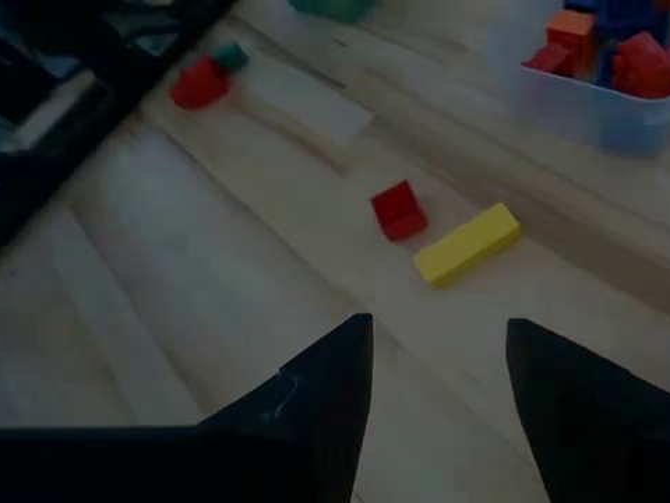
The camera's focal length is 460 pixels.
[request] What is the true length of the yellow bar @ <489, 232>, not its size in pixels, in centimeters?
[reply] 7.2 cm
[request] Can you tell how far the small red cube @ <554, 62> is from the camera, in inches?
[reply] 12.6 in
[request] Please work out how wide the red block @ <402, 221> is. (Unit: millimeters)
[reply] 31 mm
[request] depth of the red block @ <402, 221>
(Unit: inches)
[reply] 12.8 in
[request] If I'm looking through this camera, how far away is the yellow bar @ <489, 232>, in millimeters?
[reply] 306 mm
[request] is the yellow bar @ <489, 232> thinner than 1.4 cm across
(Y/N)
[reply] N
